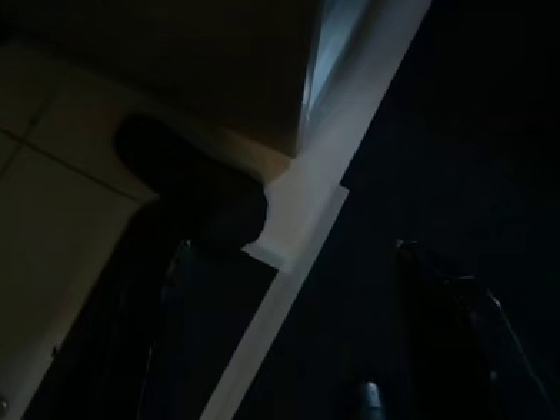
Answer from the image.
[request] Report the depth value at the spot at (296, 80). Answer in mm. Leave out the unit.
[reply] 405
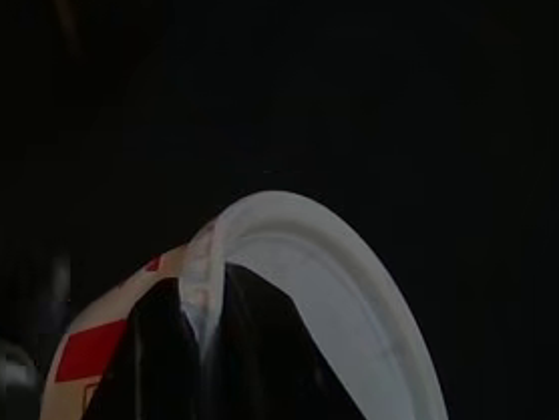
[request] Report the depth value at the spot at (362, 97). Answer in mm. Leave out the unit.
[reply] 554
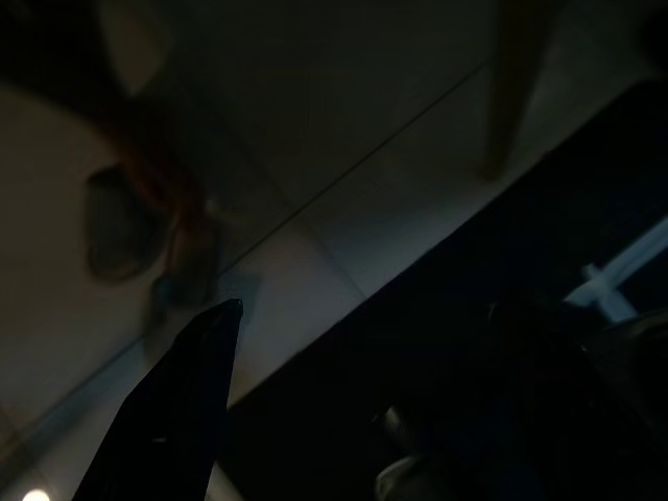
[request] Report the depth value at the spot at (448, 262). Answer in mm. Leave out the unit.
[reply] 565
